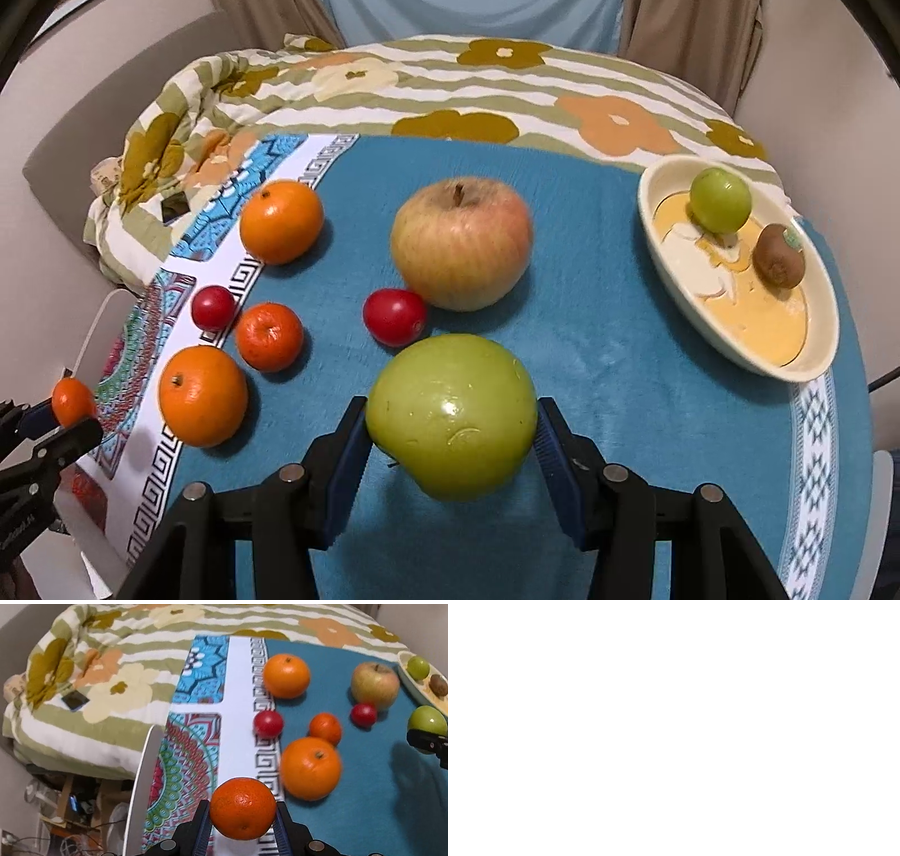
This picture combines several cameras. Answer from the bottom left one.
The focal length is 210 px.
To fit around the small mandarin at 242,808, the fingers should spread 36 mm.
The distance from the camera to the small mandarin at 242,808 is 102 mm.
